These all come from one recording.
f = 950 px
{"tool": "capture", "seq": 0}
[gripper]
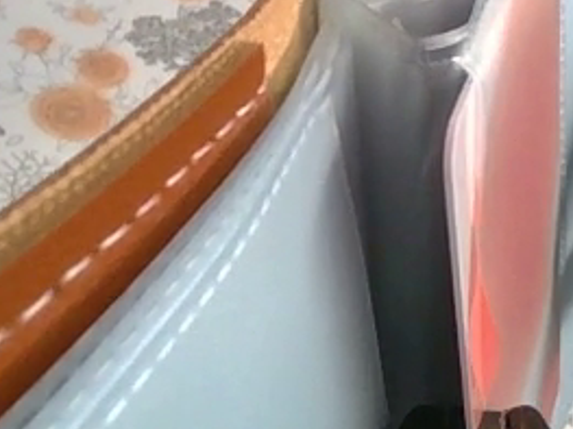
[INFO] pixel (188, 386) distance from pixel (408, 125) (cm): 3
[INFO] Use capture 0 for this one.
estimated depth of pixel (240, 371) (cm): 7
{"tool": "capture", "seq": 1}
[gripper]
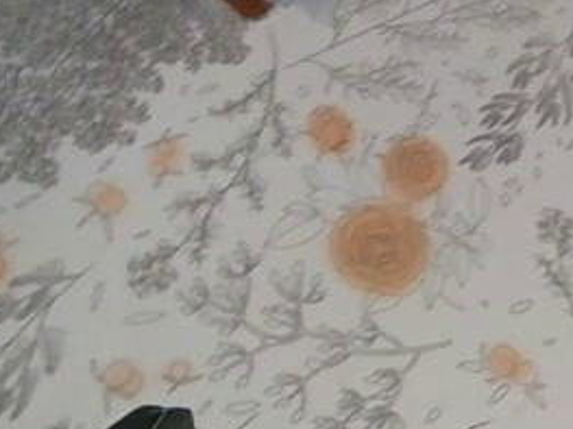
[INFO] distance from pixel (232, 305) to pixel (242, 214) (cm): 4
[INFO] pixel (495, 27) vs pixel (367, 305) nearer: pixel (367, 305)
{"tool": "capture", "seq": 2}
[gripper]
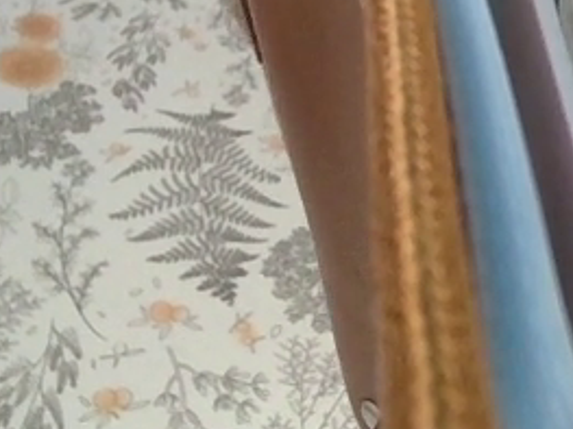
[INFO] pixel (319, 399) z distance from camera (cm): 50
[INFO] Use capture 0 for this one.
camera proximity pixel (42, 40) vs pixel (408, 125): pixel (408, 125)
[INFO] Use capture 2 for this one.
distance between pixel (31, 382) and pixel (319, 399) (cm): 14
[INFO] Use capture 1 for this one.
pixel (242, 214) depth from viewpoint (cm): 38
